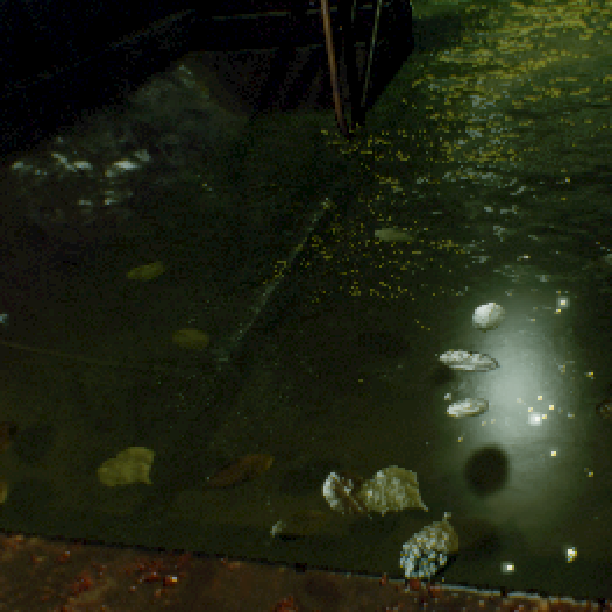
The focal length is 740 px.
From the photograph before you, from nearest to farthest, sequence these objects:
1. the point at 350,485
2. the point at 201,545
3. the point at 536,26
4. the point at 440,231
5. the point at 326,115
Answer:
1. the point at 350,485
2. the point at 201,545
3. the point at 440,231
4. the point at 326,115
5. the point at 536,26

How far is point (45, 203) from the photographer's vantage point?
3.16 m

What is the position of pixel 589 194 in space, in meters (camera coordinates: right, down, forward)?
(1.31, -0.51, 3.30)

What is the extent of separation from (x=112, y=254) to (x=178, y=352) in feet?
2.47

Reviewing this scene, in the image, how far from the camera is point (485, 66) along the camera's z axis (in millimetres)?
5504

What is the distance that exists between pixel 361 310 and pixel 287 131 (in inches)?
67.8

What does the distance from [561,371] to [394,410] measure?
54 centimetres

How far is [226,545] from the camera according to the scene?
6.16ft

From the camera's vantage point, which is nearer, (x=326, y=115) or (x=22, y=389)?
(x=22, y=389)

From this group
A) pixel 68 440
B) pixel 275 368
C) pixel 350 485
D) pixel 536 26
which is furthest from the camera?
pixel 536 26

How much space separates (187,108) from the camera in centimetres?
422

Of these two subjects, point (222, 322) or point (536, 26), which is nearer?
point (222, 322)

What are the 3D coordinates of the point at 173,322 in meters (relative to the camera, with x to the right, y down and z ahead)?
(-0.44, 0.06, 2.59)

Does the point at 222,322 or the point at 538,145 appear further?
the point at 538,145

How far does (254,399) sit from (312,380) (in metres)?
0.19

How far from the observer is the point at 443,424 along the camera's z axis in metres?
2.12

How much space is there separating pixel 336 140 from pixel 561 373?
7.24ft

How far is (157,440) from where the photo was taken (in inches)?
81.7

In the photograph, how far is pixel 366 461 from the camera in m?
2.05

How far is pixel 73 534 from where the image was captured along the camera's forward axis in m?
1.82

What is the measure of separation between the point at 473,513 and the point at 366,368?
705 millimetres

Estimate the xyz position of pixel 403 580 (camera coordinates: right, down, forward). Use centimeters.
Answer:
(11, 30, 80)

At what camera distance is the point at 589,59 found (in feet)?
17.3
